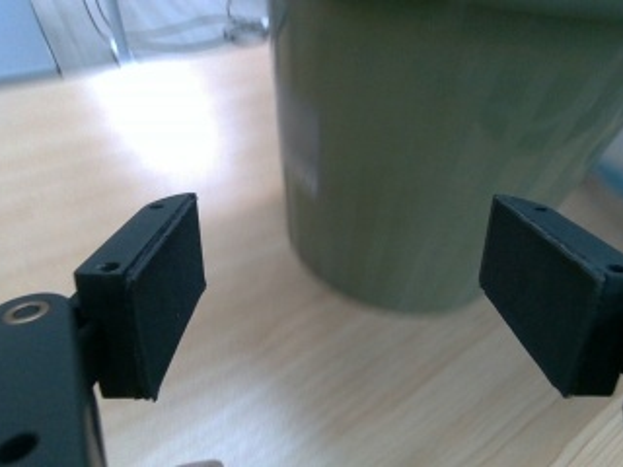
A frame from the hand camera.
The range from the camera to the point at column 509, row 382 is 9.3 in.
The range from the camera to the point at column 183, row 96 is 16.9 in.
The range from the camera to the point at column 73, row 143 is 14.3 in.
